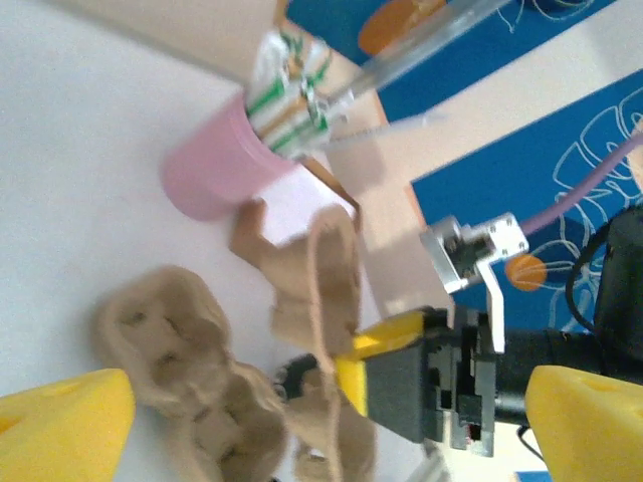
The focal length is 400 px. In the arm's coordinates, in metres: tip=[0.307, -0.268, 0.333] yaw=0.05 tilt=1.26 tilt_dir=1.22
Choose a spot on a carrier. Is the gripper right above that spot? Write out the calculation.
Carrier: pixel (182, 351)
Going straight down, the gripper lands: left of the picture
Error right in the picture ≈ 0.115 m
Error up in the picture ≈ 0.105 m
Picture right, in the arm's axes = (cos(yaw), sin(yaw)) = (cos(0.05), sin(0.05)) = (0.999, 0.050)
Picture up, in the arm's axes = (-sin(yaw), cos(yaw)) = (-0.050, 0.999)
Move = error right × picture right + error up × picture up = 0.115 × (0.999, 0.050) + 0.105 × (-0.050, 0.999) = (0.110, 0.111) m
Goal = tip + move = (0.307, -0.268) + (0.110, 0.111) = (0.417, -0.157) m
Length of the move = √(0.110² + 0.111²) = 0.156 m
Lined up (within 0.02 m)? 0.156 ≥ 0.02, so no
